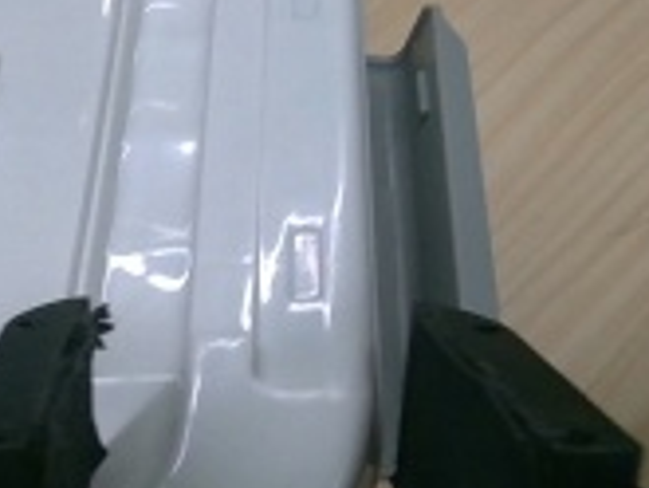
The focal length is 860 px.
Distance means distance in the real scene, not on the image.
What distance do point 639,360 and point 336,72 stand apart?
15.2 cm

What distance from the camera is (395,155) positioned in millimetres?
141

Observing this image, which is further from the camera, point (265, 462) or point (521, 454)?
point (265, 462)

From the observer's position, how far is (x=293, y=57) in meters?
0.146

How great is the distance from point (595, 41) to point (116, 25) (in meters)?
0.203

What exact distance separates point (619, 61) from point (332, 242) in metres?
0.231

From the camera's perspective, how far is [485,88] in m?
0.313

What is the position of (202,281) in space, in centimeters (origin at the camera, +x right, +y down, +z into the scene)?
(-1.7, 0.5, 11.6)

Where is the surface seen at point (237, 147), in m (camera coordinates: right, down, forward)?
(-0.014, -0.015, 0.134)

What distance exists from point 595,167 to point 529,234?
34 millimetres

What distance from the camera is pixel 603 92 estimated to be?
1.017 feet

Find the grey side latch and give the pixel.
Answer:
[430, 175]

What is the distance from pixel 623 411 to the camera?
0.801 feet

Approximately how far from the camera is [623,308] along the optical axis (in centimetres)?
26.2

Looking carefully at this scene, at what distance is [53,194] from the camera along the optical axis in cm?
14.7

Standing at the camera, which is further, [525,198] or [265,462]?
[525,198]

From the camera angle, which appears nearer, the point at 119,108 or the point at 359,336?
the point at 359,336

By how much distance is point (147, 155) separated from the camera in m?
0.151
